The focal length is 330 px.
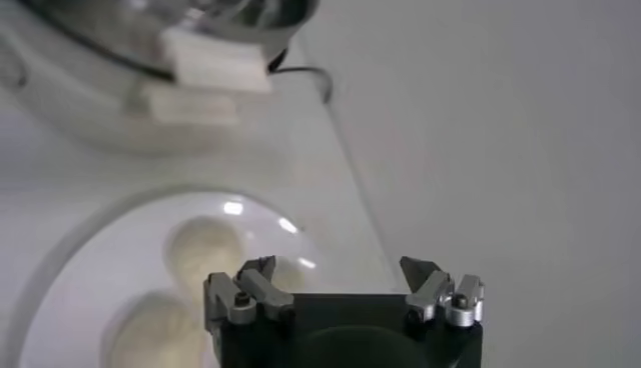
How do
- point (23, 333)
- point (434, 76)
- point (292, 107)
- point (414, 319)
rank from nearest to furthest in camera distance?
point (414, 319) → point (23, 333) → point (434, 76) → point (292, 107)

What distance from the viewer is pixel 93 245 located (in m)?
0.296

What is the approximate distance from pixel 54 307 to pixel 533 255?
480 mm

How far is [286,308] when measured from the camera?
14.4 centimetres

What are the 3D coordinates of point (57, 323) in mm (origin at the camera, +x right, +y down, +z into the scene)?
(-211, 107, 261)

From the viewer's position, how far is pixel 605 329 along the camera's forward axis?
36.0 cm

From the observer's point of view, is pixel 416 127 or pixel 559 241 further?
pixel 416 127

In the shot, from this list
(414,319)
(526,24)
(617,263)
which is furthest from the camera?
(526,24)

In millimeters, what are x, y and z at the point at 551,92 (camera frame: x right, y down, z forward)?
(255, -107, 370)

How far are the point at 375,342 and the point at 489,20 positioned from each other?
18.26 inches

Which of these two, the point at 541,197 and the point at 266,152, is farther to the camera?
the point at 266,152

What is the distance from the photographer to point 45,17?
243mm

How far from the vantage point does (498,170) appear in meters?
0.411

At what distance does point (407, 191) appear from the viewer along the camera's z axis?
53.9cm

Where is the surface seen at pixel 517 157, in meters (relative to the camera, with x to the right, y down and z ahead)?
(0.230, -0.036, 0.393)

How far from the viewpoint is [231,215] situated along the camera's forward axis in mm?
398

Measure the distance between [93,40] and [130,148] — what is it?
152 millimetres

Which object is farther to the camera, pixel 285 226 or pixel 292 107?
pixel 292 107

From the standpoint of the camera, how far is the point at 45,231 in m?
0.302

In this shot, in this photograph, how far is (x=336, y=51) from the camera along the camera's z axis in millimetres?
648

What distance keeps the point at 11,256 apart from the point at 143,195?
0.390ft

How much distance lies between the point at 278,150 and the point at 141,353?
31.2 centimetres

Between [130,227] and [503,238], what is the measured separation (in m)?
0.426
